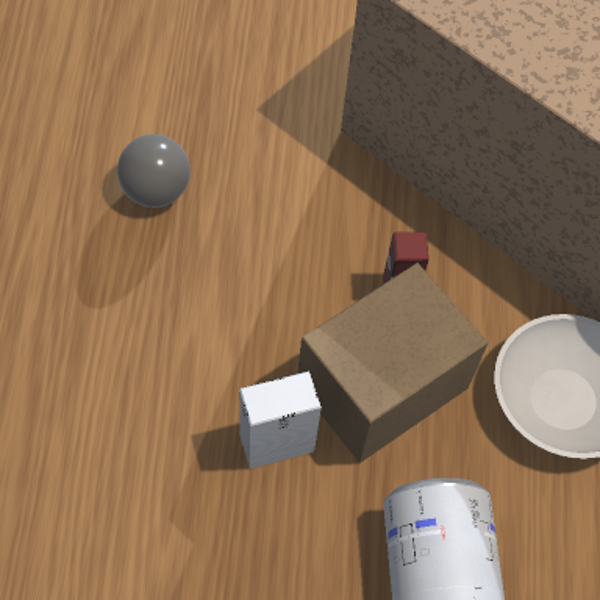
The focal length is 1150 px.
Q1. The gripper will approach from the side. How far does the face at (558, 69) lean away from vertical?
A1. 90°

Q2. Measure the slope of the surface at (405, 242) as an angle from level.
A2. 0°

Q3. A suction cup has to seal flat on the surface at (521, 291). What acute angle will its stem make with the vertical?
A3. 0°

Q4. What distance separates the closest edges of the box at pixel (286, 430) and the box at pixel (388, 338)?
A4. 0.01 m

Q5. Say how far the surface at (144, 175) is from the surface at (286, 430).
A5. 0.18 m

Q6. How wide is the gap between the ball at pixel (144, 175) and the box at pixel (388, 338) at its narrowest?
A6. 0.13 m

